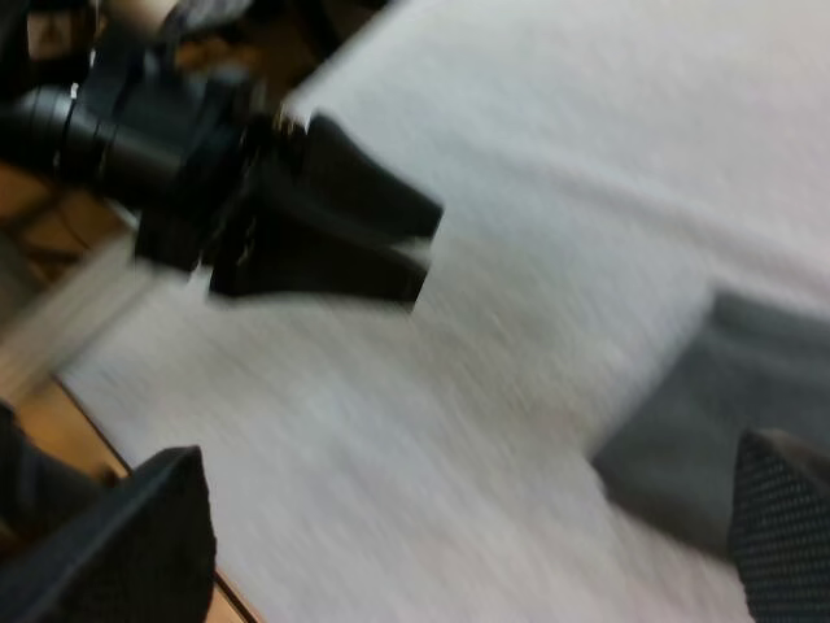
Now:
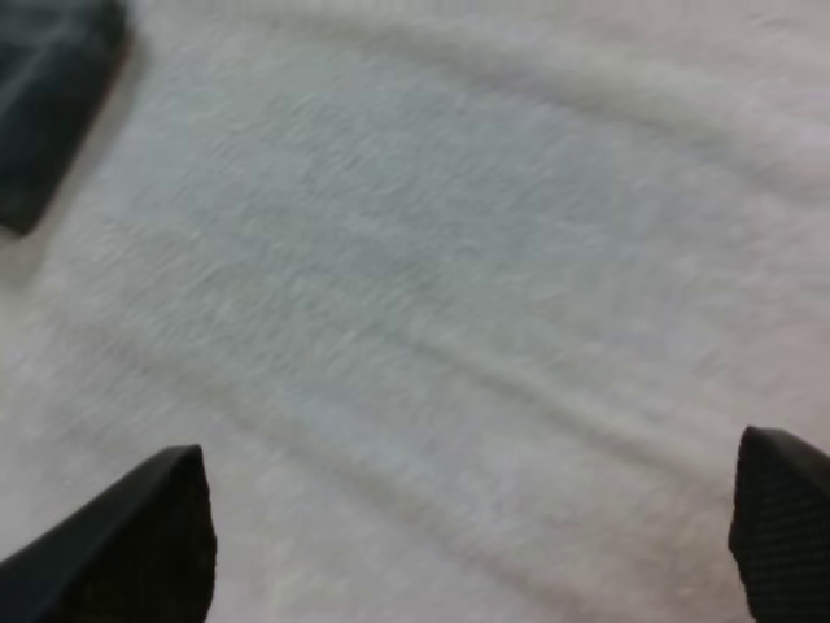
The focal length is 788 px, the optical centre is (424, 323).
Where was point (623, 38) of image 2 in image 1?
out of view
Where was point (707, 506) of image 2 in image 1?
out of view
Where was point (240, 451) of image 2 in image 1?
[449, 492]
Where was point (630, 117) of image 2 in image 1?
out of view
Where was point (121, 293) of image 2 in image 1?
[374, 340]
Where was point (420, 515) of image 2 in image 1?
[602, 587]
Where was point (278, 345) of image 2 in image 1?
[498, 410]
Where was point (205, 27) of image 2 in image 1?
[485, 141]
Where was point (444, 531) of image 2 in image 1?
[622, 606]
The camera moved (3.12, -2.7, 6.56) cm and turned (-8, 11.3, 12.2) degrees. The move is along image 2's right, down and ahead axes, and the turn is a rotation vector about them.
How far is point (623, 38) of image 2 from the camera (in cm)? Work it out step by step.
Same point in image 1: out of view, so can't triangulate
Depth ≈ 42.5 cm
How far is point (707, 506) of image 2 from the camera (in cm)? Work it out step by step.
Same point in image 1: out of view, so can't triangulate
Depth ≈ 34.4 cm
